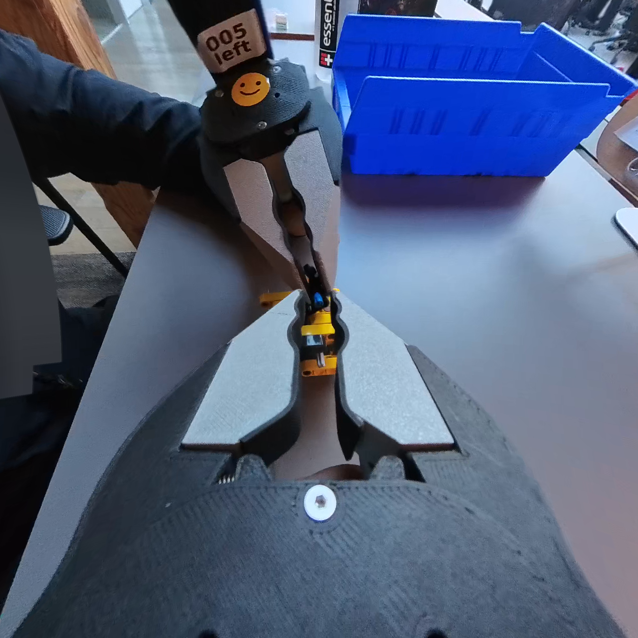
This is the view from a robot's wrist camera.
### Could you figure out which of pixel (368, 439) and the model @ (317, 342) is farther away?
the model @ (317, 342)

### From the camera's point of view, which is nearer: the dark sleeve @ (86, 131) or pixel (132, 62)?
the dark sleeve @ (86, 131)

### Tell me the distance from the viewpoint to the blue bin @ (466, 121).
29.1 cm

### What is the distance between the camera and pixel (592, 412)?
20.0 cm

### How far does pixel (38, 28) lie from the point of view of this shot?
61.2 cm

### What depth would a depth sensor at the camera report for pixel (166, 59)?
258.9 cm

### What's the depth of pixel (243, 459) in this frame?
6.0 cm

